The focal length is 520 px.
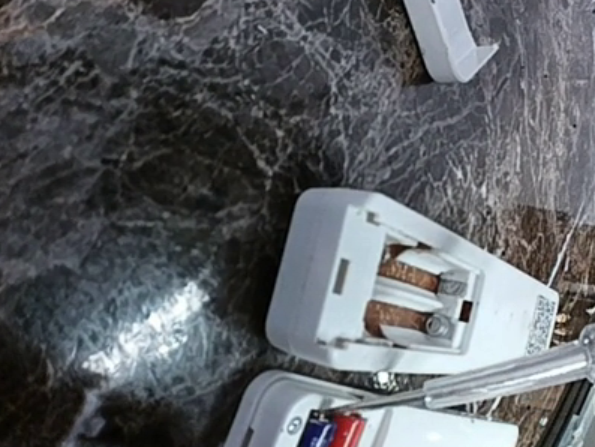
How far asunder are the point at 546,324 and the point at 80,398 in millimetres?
175

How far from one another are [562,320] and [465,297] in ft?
0.62

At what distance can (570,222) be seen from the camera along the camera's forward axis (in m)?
0.27

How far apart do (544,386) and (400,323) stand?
43 mm

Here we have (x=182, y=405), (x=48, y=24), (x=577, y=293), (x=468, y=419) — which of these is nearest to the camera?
(x=48, y=24)

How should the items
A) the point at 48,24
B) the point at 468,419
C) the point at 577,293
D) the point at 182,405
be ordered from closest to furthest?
the point at 48,24 → the point at 182,405 → the point at 468,419 → the point at 577,293

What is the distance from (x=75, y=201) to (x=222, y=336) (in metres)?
0.04

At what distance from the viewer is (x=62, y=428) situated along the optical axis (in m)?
0.08

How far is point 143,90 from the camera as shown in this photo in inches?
3.30

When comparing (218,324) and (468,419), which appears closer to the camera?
(218,324)

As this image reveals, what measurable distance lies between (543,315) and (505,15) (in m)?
0.12

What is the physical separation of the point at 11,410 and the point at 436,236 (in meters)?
0.10

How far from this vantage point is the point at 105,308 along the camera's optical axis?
0.272 ft

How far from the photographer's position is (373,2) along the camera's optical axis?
4.98 inches

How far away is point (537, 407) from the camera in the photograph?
0.27 m

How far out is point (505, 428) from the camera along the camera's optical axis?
17.4 centimetres

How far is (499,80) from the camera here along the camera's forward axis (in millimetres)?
185

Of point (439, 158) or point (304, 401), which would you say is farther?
point (439, 158)

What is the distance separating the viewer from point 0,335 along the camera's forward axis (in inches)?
2.75

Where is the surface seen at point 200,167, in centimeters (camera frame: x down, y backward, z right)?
(-1.0, -9.4, -1.8)

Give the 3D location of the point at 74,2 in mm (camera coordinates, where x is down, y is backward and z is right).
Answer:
(-36, -73, -36)

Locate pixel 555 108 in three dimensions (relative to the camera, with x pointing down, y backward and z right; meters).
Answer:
(-0.057, -0.238, 0.134)
